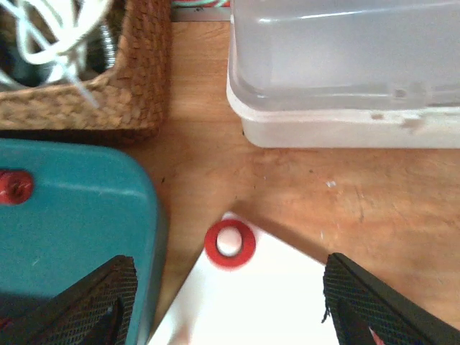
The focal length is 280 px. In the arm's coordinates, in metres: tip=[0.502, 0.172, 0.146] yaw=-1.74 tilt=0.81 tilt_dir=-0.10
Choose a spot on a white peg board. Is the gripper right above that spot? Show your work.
White peg board: pixel (266, 301)
Where the gripper would land: (244, 269)
Error right in the picture ≈ 0.015 m
Error up in the picture ≈ -0.022 m
Picture right, in the arm's axes = (cos(yaw), sin(yaw)) = (cos(-1.74), sin(-1.74)) = (-0.168, -0.986)
Picture up, in the arm's axes = (-sin(yaw), cos(yaw)) = (0.986, -0.168)
Move = error right × picture right + error up × picture up = 0.015 × (-0.168, -0.986) + (-0.022) × (0.986, -0.168) = (-0.024, -0.011) m
New position = tip + move = (0.502, 0.172) + (-0.024, -0.011) = (0.478, 0.161) m
Distance to move = √((-0.024)² + (-0.011)²) = 0.026 m
Lined up (within 0.02 m)? 0.026 ≥ 0.02, so no
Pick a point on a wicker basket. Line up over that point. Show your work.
Wicker basket: pixel (130, 91)
Where the gripper would land: (244, 269)
Error right in the picture ≈ -0.075 m
Error up in the picture ≈ 0.116 m
Picture right, in the arm's axes = (cos(yaw), sin(yaw)) = (cos(-1.74), sin(-1.74)) = (-0.168, -0.986)
Picture up, in the arm's axes = (-sin(yaw), cos(yaw)) = (0.986, -0.168)
Move = error right × picture right + error up × picture up = -0.075 × (-0.168, -0.986) + 0.116 × (0.986, -0.168) = (0.127, 0.054) m
New position = tip + move = (0.502, 0.172) + (0.127, 0.054) = (0.629, 0.226) m
Distance to move = √(0.127² + 0.054²) = 0.138 m
Lined up to begin with (within 0.02 m)? 0.138 ≥ 0.02, so no
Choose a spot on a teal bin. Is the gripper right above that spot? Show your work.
Teal bin: pixel (91, 211)
Where the gripper would land: (244, 269)
Error right in the picture ≈ -0.132 m
Error up in the picture ≈ 0.046 m
Picture right, in the arm's axes = (cos(yaw), sin(yaw)) = (cos(-1.74), sin(-1.74)) = (-0.168, -0.986)
Picture up, in the arm's axes = (-sin(yaw), cos(yaw)) = (0.986, -0.168)
Move = error right × picture right + error up × picture up = -0.132 × (-0.168, -0.986) + 0.046 × (0.986, -0.168) = (0.068, 0.122) m
New position = tip + move = (0.502, 0.172) + (0.068, 0.122) = (0.570, 0.294) m
Distance to move = √(0.068² + 0.122²) = 0.140 m
Lined up (within 0.02 m)? 0.140 ≥ 0.02, so no
